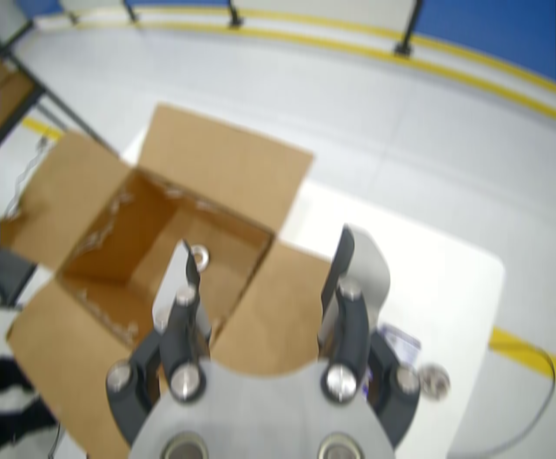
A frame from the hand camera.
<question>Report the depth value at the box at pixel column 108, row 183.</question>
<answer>36.2 cm</answer>
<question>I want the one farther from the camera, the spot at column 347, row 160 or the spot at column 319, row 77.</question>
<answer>the spot at column 319, row 77</answer>
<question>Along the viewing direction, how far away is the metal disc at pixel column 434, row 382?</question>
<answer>33.4 cm</answer>
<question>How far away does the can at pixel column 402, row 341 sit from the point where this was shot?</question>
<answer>31.9 cm</answer>
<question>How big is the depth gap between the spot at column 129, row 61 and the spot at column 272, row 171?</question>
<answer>151.1 cm</answer>
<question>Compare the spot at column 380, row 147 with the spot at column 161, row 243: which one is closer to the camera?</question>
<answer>the spot at column 161, row 243</answer>
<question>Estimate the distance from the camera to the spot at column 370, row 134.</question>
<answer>125.9 cm</answer>
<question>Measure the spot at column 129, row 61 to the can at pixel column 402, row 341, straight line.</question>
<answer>277.4 cm</answer>
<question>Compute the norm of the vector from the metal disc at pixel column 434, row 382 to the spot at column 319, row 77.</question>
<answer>178.7 cm</answer>
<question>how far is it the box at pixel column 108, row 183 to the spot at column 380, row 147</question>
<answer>131.1 cm</answer>
